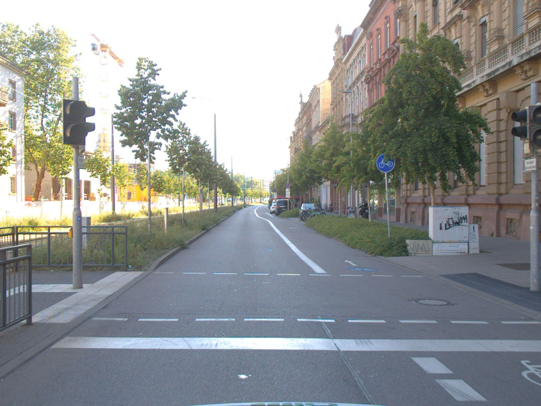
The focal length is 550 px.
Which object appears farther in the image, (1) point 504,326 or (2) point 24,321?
(1) point 504,326

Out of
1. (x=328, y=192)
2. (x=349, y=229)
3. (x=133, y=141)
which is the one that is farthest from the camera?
(x=328, y=192)

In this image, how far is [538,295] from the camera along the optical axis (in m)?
9.53

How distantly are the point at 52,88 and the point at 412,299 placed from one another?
65.6 metres

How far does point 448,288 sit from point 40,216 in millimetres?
32357

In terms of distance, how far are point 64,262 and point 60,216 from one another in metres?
29.6

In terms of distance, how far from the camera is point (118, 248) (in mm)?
14058

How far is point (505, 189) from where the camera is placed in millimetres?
22443

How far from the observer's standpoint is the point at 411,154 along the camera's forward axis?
17261mm

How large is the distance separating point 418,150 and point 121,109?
982cm

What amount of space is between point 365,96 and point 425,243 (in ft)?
120

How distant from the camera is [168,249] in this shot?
55.8 ft

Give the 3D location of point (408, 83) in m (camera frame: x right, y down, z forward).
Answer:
(4.83, -3.98, 19.15)

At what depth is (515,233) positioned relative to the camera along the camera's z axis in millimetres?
21640

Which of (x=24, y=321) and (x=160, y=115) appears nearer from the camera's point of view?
(x=24, y=321)

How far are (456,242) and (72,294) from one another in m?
12.3

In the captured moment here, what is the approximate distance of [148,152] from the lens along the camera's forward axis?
62.8ft

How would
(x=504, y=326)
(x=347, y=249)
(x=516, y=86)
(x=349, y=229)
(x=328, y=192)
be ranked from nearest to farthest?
(x=504, y=326), (x=347, y=249), (x=516, y=86), (x=349, y=229), (x=328, y=192)

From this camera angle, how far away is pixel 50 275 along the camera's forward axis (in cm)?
1145

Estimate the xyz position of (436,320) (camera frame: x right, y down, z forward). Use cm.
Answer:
(224, 151, 738)

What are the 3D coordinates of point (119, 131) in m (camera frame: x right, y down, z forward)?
(-5.17, -2.32, 18.60)

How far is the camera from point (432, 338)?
6.43m

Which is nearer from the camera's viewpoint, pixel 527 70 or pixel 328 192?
pixel 527 70
